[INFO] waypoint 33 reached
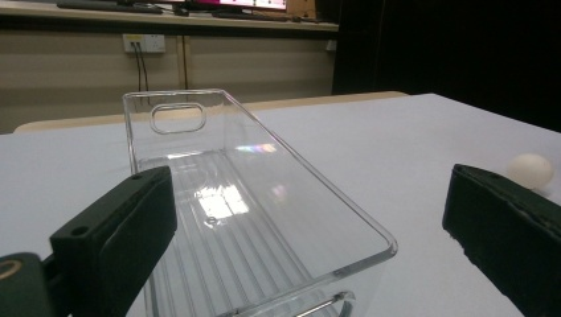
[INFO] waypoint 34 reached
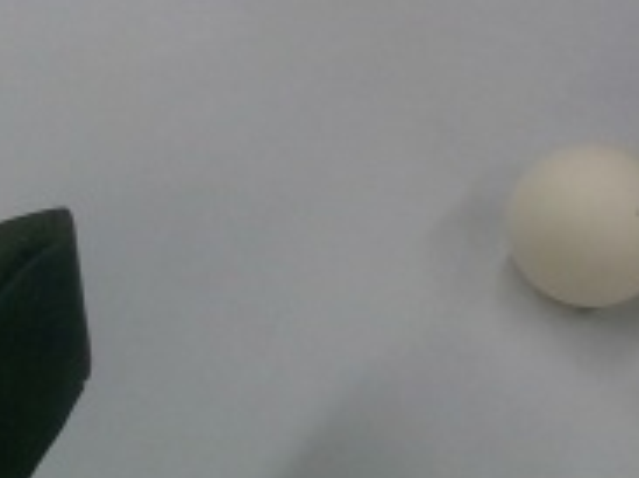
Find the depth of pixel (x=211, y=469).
~6.3 inches
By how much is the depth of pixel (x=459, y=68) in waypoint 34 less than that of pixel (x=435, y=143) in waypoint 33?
6.2 inches
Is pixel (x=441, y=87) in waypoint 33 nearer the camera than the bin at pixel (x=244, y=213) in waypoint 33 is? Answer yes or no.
no
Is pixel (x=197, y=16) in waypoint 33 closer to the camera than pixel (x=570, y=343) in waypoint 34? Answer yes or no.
no
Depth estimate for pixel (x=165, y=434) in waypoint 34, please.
~6.4 inches
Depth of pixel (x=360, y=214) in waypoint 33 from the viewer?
~5.6 inches
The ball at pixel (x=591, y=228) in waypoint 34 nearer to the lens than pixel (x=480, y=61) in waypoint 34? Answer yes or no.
yes
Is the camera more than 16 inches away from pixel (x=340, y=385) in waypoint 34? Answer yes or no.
no
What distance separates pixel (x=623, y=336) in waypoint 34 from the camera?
~7.4 inches
